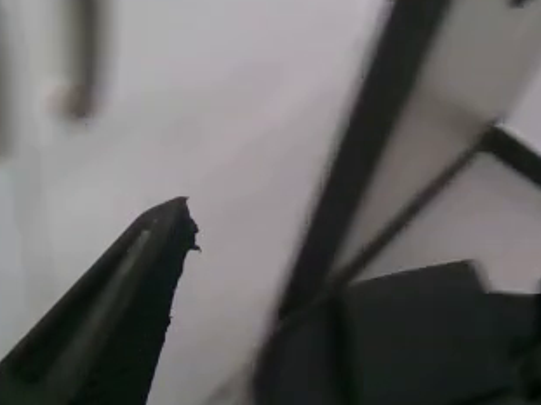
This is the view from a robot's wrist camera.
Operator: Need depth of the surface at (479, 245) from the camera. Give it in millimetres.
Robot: Roughly 1203 mm.
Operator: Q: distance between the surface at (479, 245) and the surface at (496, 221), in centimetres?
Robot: They're about 10.8 cm apart.
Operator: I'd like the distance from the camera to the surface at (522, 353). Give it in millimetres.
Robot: It's 267 mm away.
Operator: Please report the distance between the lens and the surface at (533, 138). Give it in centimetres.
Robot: Somewhere near 133.0 cm.
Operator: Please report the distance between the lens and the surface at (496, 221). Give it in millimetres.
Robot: Estimated at 1269 mm.
